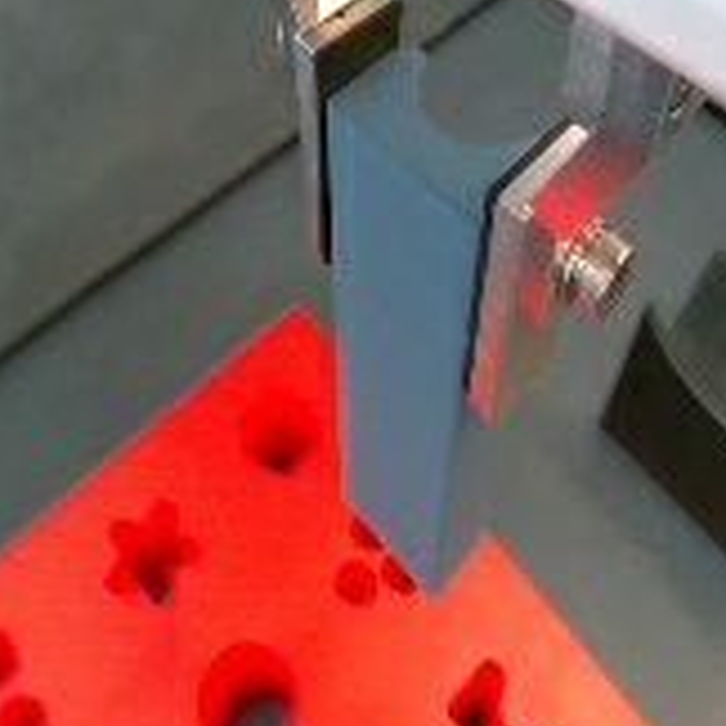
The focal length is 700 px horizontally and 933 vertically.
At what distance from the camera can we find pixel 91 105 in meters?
0.417

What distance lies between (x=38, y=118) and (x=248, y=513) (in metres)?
0.224

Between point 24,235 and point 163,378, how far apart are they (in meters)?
0.099

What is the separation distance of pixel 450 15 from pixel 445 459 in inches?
17.93

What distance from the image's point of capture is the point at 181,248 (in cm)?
44.4

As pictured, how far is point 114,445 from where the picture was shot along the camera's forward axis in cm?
37.6

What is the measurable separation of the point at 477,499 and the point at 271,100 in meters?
0.351

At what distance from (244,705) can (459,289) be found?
22.6cm

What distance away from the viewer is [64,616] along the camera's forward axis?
280mm

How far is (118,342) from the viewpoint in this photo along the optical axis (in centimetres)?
40.8

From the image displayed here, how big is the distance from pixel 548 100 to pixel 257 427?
1.015ft

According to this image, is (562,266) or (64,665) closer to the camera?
(562,266)

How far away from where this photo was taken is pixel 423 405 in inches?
5.86

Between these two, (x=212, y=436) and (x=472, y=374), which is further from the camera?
(x=212, y=436)

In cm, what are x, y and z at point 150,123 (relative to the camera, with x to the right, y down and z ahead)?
(-12.9, -10.8, 43.5)

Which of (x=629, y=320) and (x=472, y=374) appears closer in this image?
(x=472, y=374)

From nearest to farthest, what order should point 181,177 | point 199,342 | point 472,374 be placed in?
point 472,374 < point 199,342 < point 181,177

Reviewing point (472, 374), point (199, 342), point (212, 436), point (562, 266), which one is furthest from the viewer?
point (199, 342)

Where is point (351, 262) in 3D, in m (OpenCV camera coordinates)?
(-0.002, -0.015, 0.146)

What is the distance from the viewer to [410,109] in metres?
0.132

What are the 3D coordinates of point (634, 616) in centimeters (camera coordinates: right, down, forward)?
(13.4, 9.4, 33.6)

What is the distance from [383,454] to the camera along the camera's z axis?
0.561 feet

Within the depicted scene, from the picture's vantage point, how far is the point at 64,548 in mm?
294
